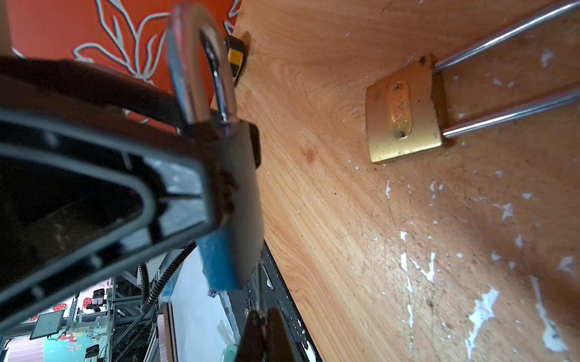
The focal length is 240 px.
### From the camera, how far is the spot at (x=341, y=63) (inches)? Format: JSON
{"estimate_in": 9.2}

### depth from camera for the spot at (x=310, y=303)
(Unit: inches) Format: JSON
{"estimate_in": 8.9}

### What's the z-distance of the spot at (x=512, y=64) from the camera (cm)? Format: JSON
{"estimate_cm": 14.0}

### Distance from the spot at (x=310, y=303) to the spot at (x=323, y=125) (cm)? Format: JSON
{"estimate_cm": 16.0}

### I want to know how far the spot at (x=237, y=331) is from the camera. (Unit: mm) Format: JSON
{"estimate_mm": 316}

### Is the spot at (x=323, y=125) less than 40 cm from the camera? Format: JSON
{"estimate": true}

